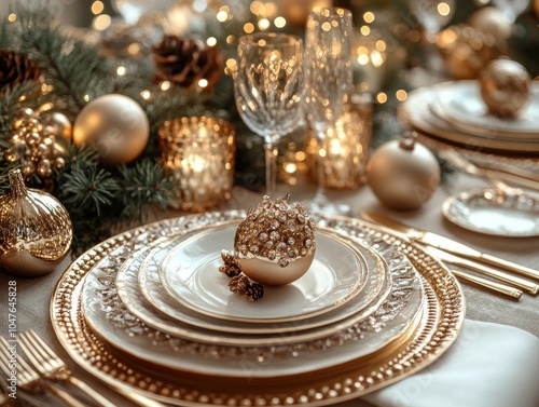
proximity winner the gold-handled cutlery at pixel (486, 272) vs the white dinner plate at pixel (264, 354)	the white dinner plate
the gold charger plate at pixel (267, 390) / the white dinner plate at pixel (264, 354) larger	the gold charger plate
